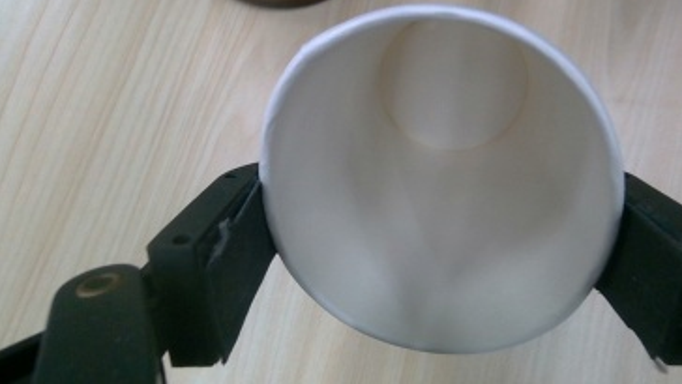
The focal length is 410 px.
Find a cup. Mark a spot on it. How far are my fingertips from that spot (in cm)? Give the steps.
Where the fingertips would meet: at (417, 186), depth ≈ 11.4 cm
Cup: at (441, 163), depth ≈ 14.7 cm
Ahead = object depth - fingertip depth = 14.7 - 11.4 = 3.3 cm
Right of the fingertips ≈ 1.1 cm
Down from the fingertips ≈ -0.6 cm
Straight-line distance = √(ahead² + right² + down²) = √(3.3² + 1.1² + (-0.6)²) = 3.5 cm
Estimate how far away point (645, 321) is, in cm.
7.4
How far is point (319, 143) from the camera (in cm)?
10.1
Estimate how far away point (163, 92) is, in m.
0.21
